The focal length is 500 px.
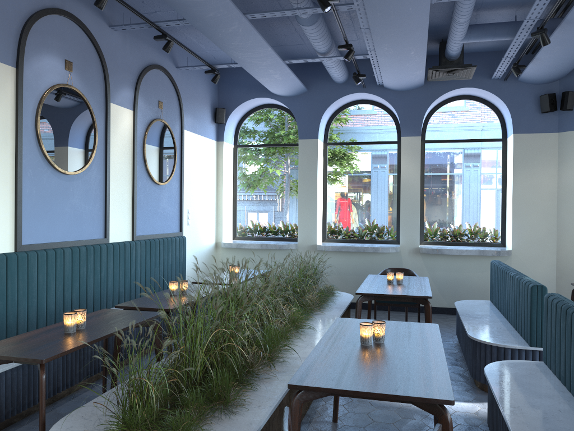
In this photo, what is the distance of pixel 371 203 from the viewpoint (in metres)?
8.24

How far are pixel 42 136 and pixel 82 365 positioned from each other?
2022mm

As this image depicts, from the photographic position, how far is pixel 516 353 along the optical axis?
159 inches

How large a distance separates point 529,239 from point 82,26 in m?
6.38

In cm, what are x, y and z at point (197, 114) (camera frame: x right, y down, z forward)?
(-137, -153, 758)

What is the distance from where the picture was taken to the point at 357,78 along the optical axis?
680 cm

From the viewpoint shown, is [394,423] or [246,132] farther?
[246,132]

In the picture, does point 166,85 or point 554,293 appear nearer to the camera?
point 554,293

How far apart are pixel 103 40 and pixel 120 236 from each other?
83.8 inches

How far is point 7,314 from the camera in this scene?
13.1 feet

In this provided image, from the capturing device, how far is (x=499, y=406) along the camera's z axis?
109 inches

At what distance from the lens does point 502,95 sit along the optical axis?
7.27 m

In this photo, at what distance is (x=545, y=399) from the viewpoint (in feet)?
9.37

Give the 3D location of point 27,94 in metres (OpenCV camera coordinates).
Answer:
(-2.23, -1.04, 4.26)

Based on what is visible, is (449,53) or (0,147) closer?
(0,147)

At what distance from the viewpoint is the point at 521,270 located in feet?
23.7

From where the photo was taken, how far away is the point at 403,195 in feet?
25.0

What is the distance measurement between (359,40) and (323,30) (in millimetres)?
1353

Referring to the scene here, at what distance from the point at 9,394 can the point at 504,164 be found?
279 inches

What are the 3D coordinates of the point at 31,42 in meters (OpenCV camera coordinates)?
(-2.21, -1.49, 4.30)

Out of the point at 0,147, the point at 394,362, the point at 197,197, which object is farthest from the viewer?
the point at 197,197

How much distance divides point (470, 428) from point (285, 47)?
558 cm

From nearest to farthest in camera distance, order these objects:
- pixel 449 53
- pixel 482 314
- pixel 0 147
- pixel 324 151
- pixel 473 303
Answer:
pixel 0 147 < pixel 482 314 < pixel 473 303 < pixel 449 53 < pixel 324 151
